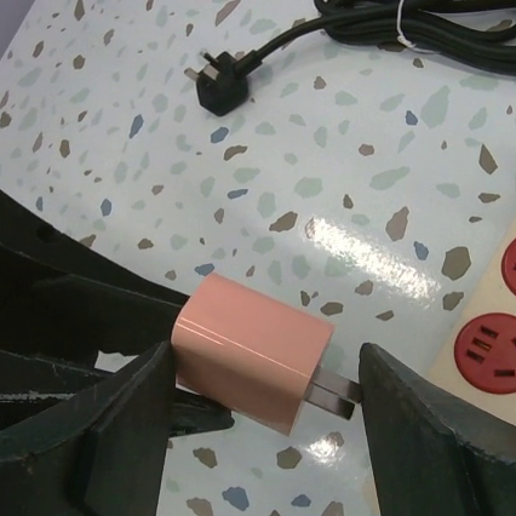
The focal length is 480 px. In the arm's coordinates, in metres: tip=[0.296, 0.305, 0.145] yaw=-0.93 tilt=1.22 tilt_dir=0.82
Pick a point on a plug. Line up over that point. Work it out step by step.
Plug: at (251, 351)
Spot straight below the gripper: (377, 393)
Gap right in the image ≈ 0.000 m
Gap up in the image ≈ 0.000 m
Image right, in the arm's axes = (cos(yaw), sin(yaw)) = (cos(-0.93), sin(-0.93)) = (0.598, -0.802)
Image up, in the arm's axes = (-sin(yaw), cos(yaw)) = (0.802, 0.598)
Move = gap right × image right + gap up × image up = 0.000 × (0.598, -0.802) + 0.000 × (0.802, 0.598) = (0.000, 0.000) m
Goal = tip + move = (0.296, 0.305) + (0.000, 0.000) = (0.296, 0.305) m
Length of the move = √(0.000² + 0.000²) = 0.000 m
Already lined up (within 0.02 m)? 0.000 < 0.02, so yes
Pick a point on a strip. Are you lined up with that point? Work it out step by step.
Strip: at (515, 310)
Spot straight below the gripper: (377, 393)
Gap right in the image ≈ 0.073 m
Gap up in the image ≈ 0.031 m
Image right, in the arm's axes = (cos(yaw), sin(yaw)) = (cos(-0.93), sin(-0.93)) = (0.598, -0.802)
Image up, in the arm's axes = (-sin(yaw), cos(yaw)) = (0.802, 0.598)
Move = gap right × image right + gap up × image up = 0.073 × (0.598, -0.802) + 0.031 × (0.802, 0.598) = (0.069, -0.040) m
Goal = tip + move = (0.296, 0.305) + (0.069, -0.040) = (0.365, 0.265) m
Length of the move = √(0.069² + (-0.040)²) = 0.080 m
Lined up (within 0.02 m)? 0.080 ≥ 0.02, so no
